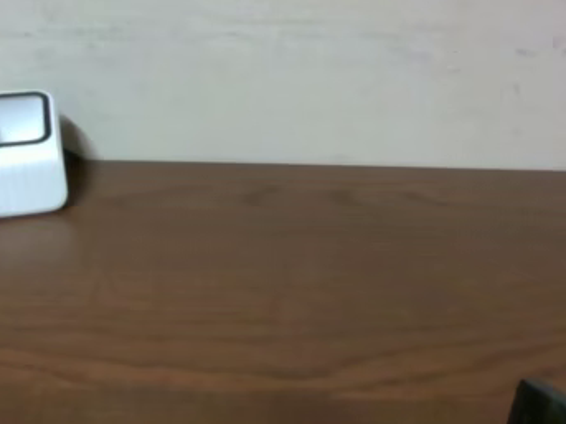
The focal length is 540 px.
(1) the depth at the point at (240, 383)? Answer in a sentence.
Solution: In camera coordinates, the point at (240, 383) has a depth of 31.5 centimeters.
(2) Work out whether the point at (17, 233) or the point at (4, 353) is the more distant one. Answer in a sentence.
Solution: Of the point at (17, 233) and the point at (4, 353), the one sitting further away is the point at (17, 233).
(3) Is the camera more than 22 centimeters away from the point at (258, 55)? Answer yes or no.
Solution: yes
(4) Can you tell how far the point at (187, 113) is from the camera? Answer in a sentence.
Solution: The point at (187, 113) sits 58.1 centimeters from the camera.
